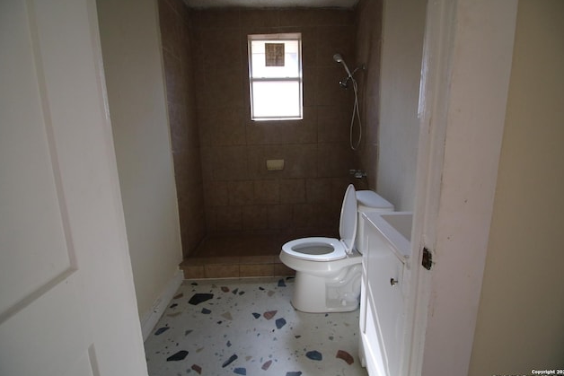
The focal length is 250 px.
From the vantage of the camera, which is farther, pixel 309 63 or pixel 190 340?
pixel 309 63

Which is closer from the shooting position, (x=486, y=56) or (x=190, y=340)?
(x=486, y=56)

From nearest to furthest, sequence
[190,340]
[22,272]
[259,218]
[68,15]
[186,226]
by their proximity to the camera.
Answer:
1. [22,272]
2. [68,15]
3. [190,340]
4. [186,226]
5. [259,218]

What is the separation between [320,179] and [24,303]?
8.55 feet

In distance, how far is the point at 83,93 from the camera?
0.49 meters

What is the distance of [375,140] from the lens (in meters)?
2.03

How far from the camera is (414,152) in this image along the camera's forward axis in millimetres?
1414

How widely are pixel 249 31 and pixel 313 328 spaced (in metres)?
2.72

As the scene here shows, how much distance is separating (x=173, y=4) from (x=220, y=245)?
2259 mm

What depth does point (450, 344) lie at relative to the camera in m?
0.61

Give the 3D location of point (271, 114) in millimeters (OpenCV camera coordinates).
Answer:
(-116, -823, 2779)

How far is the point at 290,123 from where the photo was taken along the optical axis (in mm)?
2714

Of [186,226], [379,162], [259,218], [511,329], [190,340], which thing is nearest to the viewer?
[511,329]

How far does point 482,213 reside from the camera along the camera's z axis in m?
0.54

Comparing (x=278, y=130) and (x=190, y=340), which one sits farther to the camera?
(x=278, y=130)

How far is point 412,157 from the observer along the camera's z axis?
143cm

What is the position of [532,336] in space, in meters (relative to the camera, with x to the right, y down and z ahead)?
(0.64, 0.38, 0.63)

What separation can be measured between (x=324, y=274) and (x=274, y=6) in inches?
99.0

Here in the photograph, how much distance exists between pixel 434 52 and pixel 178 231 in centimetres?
218

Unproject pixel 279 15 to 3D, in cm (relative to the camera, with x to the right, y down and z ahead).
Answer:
(-2, -172, 248)

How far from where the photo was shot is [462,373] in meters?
0.63

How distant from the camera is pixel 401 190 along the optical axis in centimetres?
156

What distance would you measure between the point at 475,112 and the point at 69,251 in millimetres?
831
